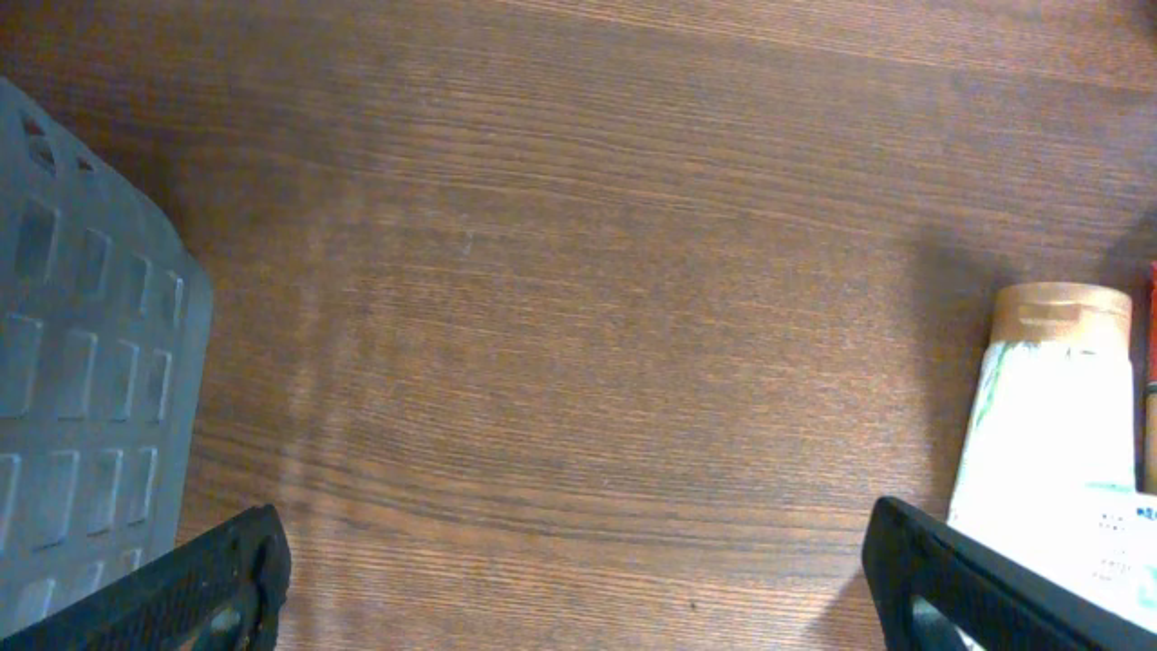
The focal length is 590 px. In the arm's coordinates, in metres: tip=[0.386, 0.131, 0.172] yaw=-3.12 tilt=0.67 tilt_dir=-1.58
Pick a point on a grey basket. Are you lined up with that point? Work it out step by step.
Grey basket: at (105, 295)
Going straight down, the gripper lands at: (569, 482)
Error right in the image ≈ -0.161 m
Error up in the image ≈ 0.064 m
Image right, in the arm's axes = (cos(yaw), sin(yaw)) = (cos(-3.12), sin(-3.12)) = (-1.000, -0.022)
Image up, in the arm's axes = (-sin(yaw), cos(yaw)) = (0.022, -1.000)
Move = error right × image right + error up × image up = -0.161 × (-1.000, -0.022) + 0.064 × (0.022, -1.000) = (0.162, -0.060) m
New position = tip + move = (0.386, 0.131) + (0.162, -0.060) = (0.548, 0.071) m
Length of the move = √(0.162² + (-0.060)²) = 0.173 m
Lined up (within 0.02 m)? 0.173 ≥ 0.02, so no
